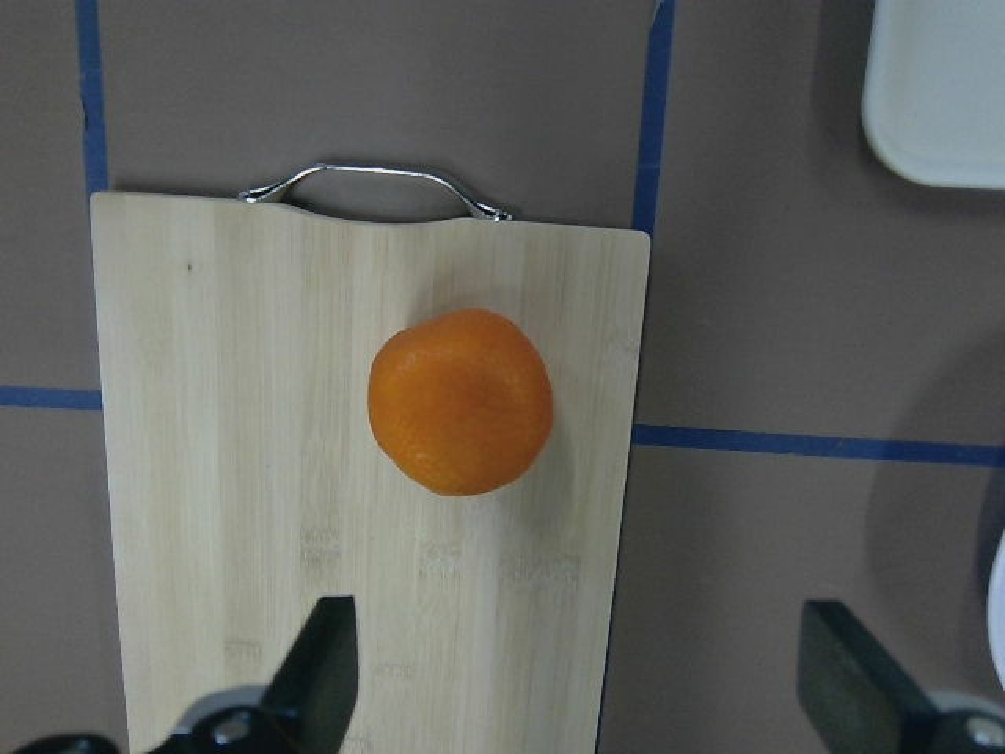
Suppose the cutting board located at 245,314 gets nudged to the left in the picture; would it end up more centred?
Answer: no
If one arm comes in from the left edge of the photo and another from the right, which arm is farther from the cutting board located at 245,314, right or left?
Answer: right
